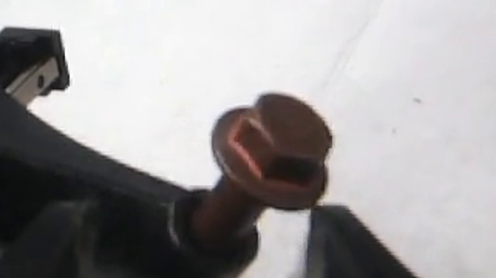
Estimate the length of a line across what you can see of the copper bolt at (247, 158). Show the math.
Actual size ≈ 1.6 cm
Edge pixels: (225, 113), (271, 206)
Size in the image = √((271 − 225)² + (206 − 113)²) = 104 px
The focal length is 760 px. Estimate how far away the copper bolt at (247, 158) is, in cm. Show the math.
Distance = focal length × actual size / size in the image = 760 × 1.6 / 104 = 11.7 cm
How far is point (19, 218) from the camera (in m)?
0.162
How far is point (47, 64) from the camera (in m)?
0.222
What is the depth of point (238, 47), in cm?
55.3
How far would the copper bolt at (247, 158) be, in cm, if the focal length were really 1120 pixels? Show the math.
Distance = focal length × actual size / size in the image = 1120 × 1.6 / 104 = 17.2 cm
